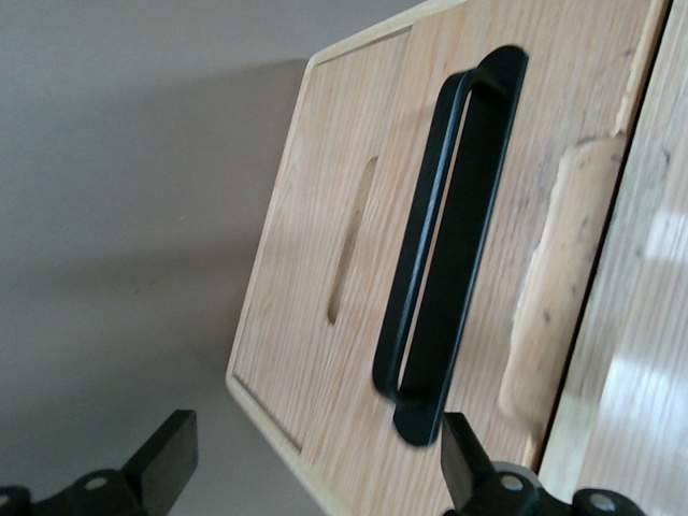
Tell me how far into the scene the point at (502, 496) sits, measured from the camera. about 3.8 inches
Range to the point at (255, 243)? about 16.4 inches
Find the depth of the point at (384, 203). about 10.4 inches
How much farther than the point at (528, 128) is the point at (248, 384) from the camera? about 7.5 inches
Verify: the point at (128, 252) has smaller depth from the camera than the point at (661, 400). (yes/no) no
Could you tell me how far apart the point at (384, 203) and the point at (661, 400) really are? about 6.7 inches
